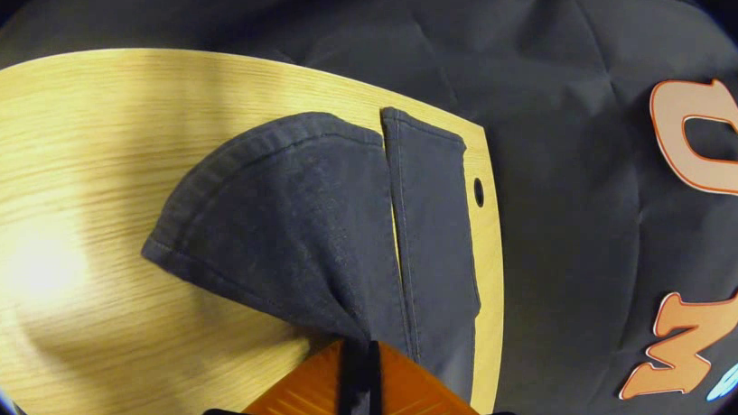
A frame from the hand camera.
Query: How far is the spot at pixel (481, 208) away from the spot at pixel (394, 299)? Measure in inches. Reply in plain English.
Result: The 3D distance between the spot at pixel (481, 208) and the spot at pixel (394, 299) comes to 14.1in.
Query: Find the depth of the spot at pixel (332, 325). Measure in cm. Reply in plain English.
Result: The z-distance from the camera to the spot at pixel (332, 325) is 16.6cm.
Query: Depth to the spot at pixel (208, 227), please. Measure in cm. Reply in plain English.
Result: The distance from the camera to the spot at pixel (208, 227) is 12.9cm.
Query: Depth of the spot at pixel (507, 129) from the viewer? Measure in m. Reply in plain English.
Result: The camera sees the spot at pixel (507, 129) at a depth of 0.621m.
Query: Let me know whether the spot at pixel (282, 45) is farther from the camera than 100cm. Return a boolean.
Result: false
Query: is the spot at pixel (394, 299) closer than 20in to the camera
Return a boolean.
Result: true
